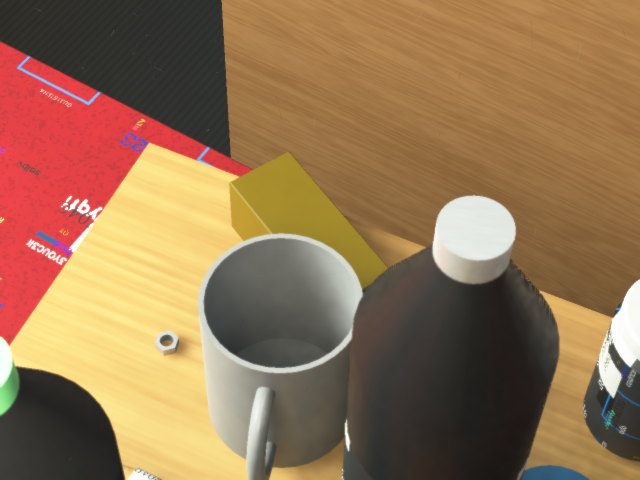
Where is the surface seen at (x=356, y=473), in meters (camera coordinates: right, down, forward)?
(0.017, 0.109, 0.647)

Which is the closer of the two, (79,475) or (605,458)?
(79,475)

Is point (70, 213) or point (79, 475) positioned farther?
point (70, 213)

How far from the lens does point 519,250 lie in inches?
53.14

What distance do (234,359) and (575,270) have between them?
26.52 inches

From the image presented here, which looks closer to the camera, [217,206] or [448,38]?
[217,206]

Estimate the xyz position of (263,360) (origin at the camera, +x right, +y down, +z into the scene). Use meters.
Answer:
(-0.034, 0.073, 0.839)

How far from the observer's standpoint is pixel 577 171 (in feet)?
3.99

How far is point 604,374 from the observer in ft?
2.52

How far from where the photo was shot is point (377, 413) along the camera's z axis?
22.86 inches

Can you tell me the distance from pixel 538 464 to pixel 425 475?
0.23 meters

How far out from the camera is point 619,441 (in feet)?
2.60

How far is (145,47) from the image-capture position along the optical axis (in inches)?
83.80

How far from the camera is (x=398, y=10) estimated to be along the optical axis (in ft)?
3.92

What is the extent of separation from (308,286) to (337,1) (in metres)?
0.50

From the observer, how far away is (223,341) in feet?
2.67

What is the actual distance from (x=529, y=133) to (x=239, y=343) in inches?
18.64
